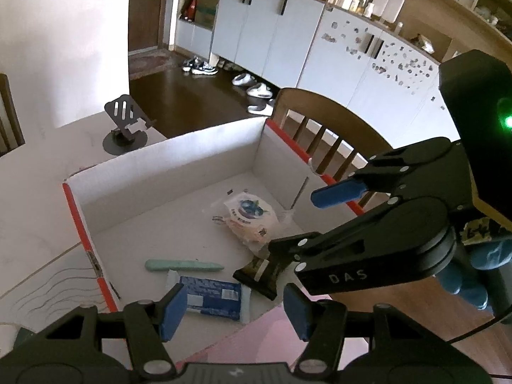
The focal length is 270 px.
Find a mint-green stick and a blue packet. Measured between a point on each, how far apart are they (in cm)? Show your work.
Mint-green stick: pixel (183, 265), depth ≈ 31.4 cm
Blue packet: pixel (212, 298), depth ≈ 29.1 cm
Offset in the image plane ≈ 4.9 cm
Depth offset = 31.4 - 29.1 = 2.3 cm
Straight-line distance = sqrt(offset in the image plane^2 + depth offset^2) = sqrt(4.9^2 + 2.3^2) = 5.4 cm
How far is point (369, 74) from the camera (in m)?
1.305
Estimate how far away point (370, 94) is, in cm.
138.3
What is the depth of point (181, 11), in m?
2.053
